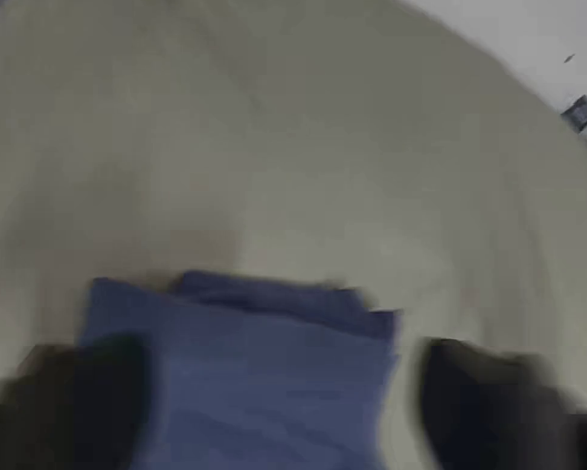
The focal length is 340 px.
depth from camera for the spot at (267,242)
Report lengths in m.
about 0.297 metres
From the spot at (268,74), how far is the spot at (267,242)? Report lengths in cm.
about 22.5 centimetres
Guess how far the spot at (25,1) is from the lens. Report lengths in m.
about 0.287 metres
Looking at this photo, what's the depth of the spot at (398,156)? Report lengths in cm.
about 42.2 centimetres
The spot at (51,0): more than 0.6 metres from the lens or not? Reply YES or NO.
NO
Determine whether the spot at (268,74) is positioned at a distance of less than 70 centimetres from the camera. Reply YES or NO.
YES
